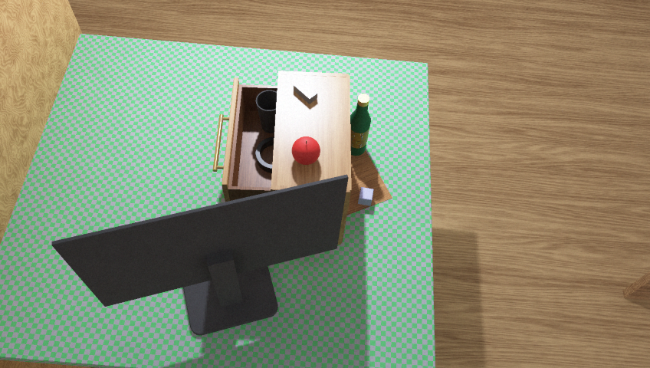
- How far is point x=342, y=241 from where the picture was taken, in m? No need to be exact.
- Maybe 1.6 meters.
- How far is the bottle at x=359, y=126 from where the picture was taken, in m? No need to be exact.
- Maybe 1.6 meters.
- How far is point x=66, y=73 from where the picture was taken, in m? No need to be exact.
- Maybe 1.8 meters.
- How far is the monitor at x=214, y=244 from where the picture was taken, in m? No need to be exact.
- Maybe 1.2 meters.
